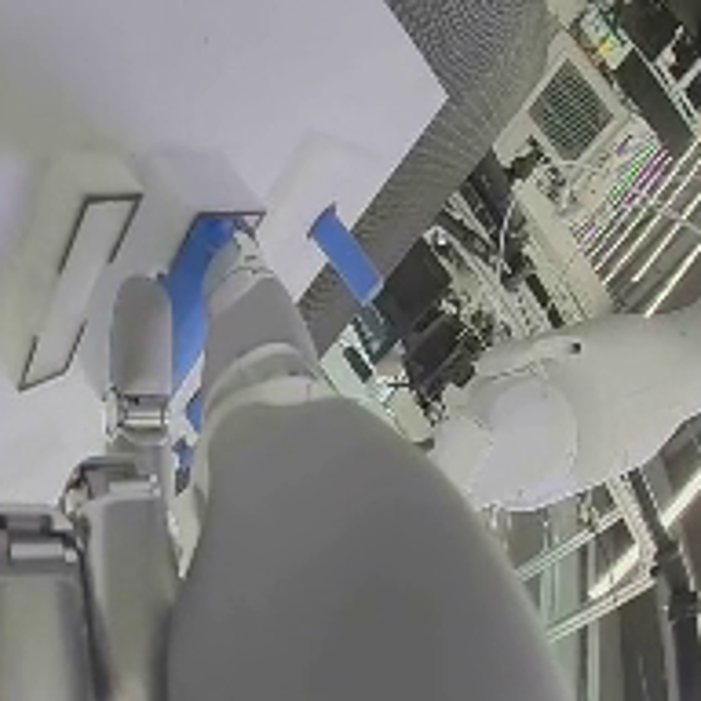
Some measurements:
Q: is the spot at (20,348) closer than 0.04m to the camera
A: No.
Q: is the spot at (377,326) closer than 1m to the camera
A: No.
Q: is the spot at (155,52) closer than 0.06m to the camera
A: No.
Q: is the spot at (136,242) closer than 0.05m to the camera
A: No.
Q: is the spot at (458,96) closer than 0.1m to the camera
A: No.
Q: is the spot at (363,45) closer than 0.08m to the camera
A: No.
